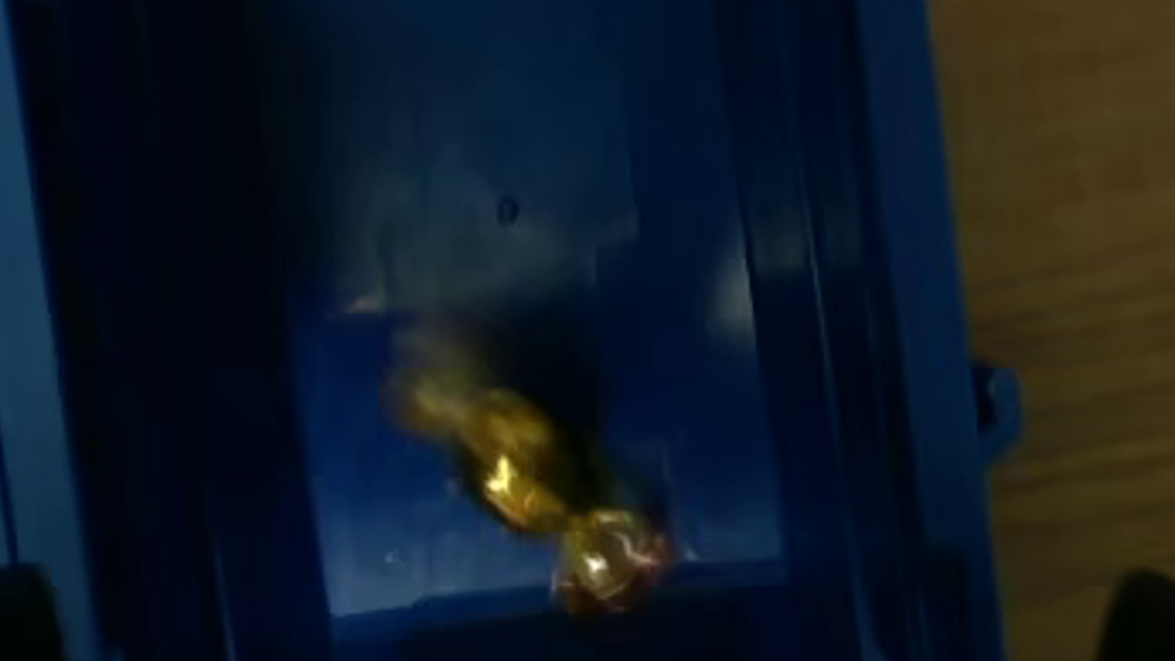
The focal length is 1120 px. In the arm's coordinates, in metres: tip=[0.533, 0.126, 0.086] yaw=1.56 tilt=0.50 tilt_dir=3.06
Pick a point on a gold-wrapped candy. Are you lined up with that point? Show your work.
Gold-wrapped candy: pixel (539, 478)
Going straight down, the gripper lands at: (574, 403)
Gap right in the picture ~ -0.006 m
Gap up in the picture ~ -0.010 m
Picture right, in the arm's axes = (cos(yaw), sin(yaw)) = (cos(1.56), sin(1.56)) = (0.011, 1.000)
Picture up, in the arm's axes = (-sin(yaw), cos(yaw)) = (-1.000, 0.011)
Move = gap right * picture right + gap up * picture up = -0.006 * (0.011, 1.000) + (-0.010) * (-1.000, 0.011) = (0.010, -0.006) m
New position = tip + move = (0.533, 0.126) + (0.010, -0.006) = (0.543, 0.120) m
Distance to move = sqrt(0.010**2 + (-0.006)**2) = 0.012 m
Lined up (within 0.02 m)? 0.012 < 0.02, so yes
